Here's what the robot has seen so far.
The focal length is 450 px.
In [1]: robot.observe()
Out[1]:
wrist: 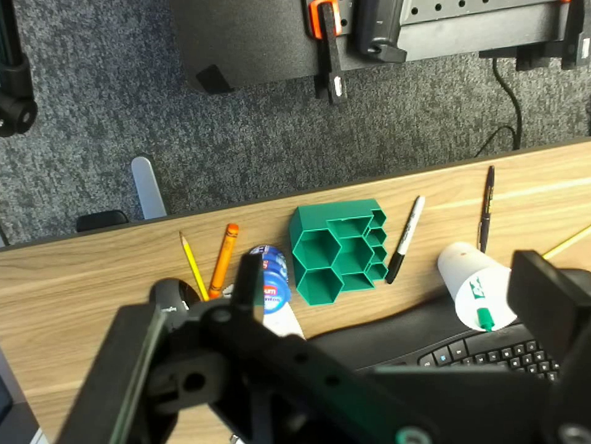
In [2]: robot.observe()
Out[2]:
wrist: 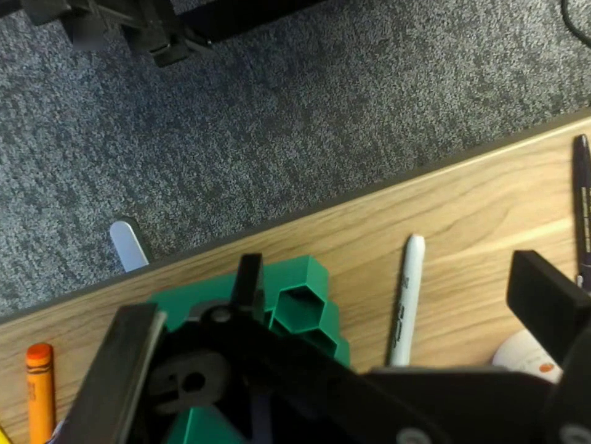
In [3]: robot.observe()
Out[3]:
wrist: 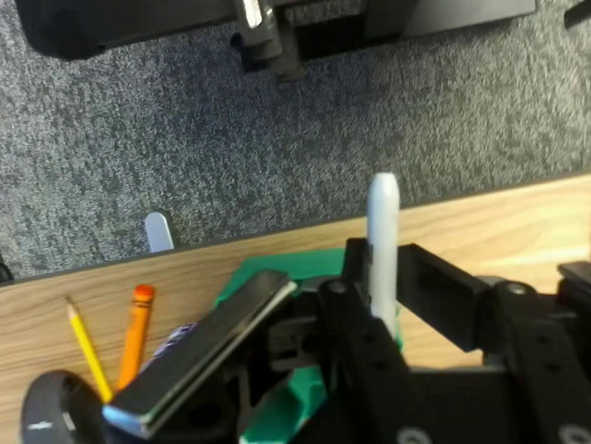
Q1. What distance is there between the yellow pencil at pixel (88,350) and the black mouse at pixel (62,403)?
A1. I'd say 47 millimeters.

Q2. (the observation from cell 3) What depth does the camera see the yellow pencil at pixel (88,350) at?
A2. Roughly 392 millimeters.

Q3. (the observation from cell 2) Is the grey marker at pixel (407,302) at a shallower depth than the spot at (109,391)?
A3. No

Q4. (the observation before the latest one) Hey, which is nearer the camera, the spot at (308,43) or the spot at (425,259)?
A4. Looks like the spot at (425,259).

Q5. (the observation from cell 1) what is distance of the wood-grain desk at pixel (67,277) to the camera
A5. About 634 millimeters.

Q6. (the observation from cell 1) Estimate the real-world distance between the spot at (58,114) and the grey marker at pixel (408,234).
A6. Roughly 1080 millimeters in a straight line.

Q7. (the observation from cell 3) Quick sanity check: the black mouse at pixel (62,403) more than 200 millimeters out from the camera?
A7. Yes

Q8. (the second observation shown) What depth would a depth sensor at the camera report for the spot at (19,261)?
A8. Estimated at 1140 millimeters.

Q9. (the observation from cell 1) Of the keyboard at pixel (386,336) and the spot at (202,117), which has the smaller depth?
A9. The keyboard at pixel (386,336) is the nearer one.

